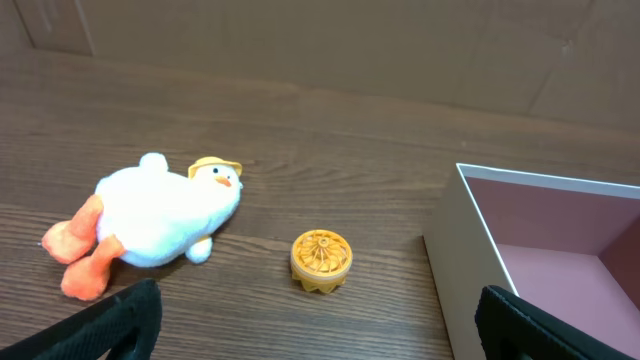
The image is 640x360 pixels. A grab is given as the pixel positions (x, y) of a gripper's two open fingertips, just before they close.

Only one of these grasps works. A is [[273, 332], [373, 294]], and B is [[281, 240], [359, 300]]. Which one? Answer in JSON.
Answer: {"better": "B", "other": "misses"}

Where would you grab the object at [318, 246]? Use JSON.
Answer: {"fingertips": [[278, 258], [359, 274]]}

